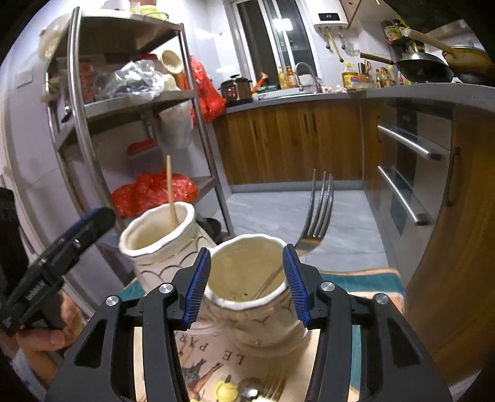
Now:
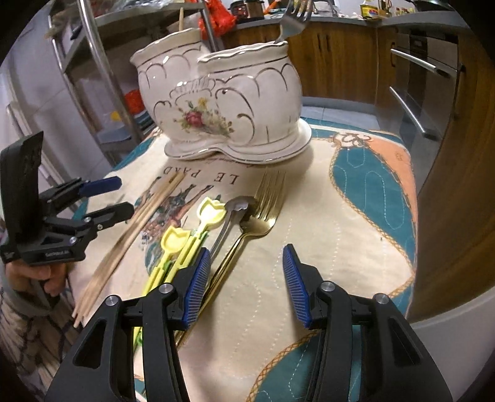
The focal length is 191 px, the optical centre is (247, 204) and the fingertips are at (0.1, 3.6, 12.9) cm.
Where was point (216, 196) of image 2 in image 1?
[227, 376]
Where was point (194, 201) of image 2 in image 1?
[207, 376]
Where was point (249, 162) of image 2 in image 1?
[254, 353]
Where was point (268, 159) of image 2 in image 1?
[271, 355]
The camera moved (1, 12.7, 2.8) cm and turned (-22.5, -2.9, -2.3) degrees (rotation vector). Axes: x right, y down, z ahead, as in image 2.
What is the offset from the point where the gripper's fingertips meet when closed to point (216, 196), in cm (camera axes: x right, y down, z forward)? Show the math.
Match in image 1: (227, 376)
Lens distortion: too large to triangulate
Depth ~ 18.1 cm
Right of the camera = (x - centre x) * depth / focal length = (216 - 247) * 18.1 / 191 = -2.9 cm
Down from the camera = (y - centre y) * depth / focal length = (196 - 204) * 18.1 / 191 = -0.8 cm
From the fingertips = (right, down, depth) - fingertips = (-2.9, -0.8, 18.1) - (0.1, 3.6, 12.9) = (-3.0, -4.4, 5.2) cm
Between the fingers? no
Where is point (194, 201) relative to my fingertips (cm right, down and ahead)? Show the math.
Match in image 1: (207, 376)
Lens distortion: too large to triangulate
Depth ~ 18.3 cm
Right of the camera ~ -5.3 cm
Down from the camera ~ -0.3 cm
From the fingertips = (right, down, depth) - fingertips = (-5.3, -0.3, 18.3) - (0.1, 3.6, 12.9) = (-5.4, -3.9, 5.4) cm
Between the fingers? no
